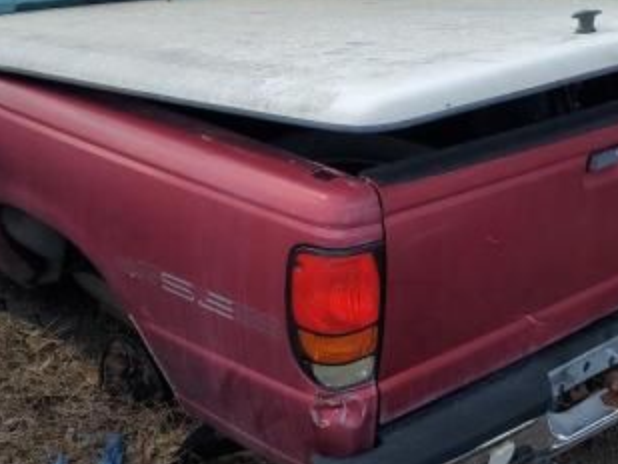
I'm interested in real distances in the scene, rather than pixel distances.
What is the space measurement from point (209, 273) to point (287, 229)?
28 centimetres

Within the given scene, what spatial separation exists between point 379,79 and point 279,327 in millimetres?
553

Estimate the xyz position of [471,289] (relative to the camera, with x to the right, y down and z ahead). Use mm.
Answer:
(358, 125, 2354)

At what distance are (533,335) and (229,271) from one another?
80cm

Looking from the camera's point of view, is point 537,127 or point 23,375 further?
point 23,375

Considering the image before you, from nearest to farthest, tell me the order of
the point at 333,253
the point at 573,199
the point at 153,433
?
the point at 333,253 < the point at 573,199 < the point at 153,433

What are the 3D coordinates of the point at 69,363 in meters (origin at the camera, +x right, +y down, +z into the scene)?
(-0.83, 0.45, 3.63)

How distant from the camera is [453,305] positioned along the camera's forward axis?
2.33 m

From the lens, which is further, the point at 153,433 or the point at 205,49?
the point at 153,433

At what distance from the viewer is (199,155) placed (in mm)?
2350

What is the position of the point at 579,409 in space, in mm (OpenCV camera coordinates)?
(681, 445, 2704)

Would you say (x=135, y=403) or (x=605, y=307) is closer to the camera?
(x=605, y=307)

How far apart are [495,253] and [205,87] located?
75cm

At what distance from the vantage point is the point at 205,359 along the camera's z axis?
245 centimetres

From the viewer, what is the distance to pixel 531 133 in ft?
8.14

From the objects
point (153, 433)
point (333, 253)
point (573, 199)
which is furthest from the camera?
point (153, 433)

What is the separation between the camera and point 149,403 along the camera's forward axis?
3285 millimetres

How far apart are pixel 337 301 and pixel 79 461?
1328 mm

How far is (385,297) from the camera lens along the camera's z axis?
217 cm

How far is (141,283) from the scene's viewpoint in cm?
255

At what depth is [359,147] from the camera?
3146 mm

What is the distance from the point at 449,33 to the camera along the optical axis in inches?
110

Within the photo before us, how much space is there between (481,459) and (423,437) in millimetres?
170
